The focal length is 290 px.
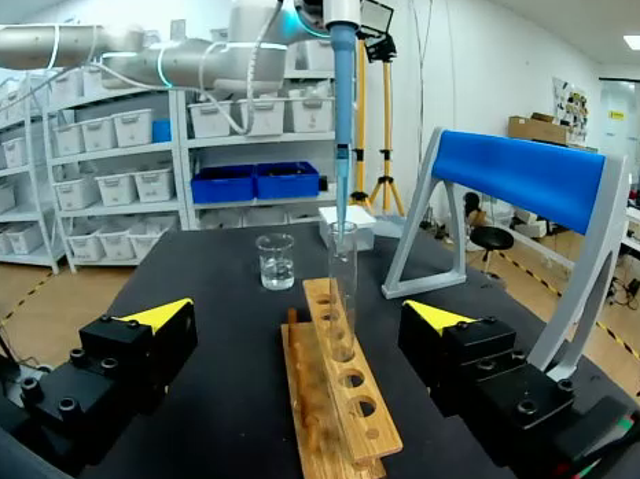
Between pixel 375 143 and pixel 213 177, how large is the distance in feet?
4.584

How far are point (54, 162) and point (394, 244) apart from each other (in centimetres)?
237.0

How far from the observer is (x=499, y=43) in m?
2.255

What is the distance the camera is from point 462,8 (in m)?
2.055

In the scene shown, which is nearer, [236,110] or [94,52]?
[94,52]

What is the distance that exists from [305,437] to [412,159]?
2640 mm

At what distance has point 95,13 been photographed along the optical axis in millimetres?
1403

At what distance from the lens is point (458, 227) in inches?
17.49

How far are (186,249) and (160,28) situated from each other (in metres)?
2.278

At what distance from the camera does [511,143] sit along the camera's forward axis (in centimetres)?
24.6

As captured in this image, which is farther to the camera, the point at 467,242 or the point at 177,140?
the point at 467,242

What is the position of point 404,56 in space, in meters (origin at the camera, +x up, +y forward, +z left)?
(1.618, 2.167, -0.802)

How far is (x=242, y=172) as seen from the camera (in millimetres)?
2193

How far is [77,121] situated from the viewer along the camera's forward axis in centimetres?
172.7

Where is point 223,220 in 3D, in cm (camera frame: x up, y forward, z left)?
(14.0, 214.6, 74.4)

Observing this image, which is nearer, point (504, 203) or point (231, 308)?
point (231, 308)

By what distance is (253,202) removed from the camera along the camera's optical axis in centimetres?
185.4
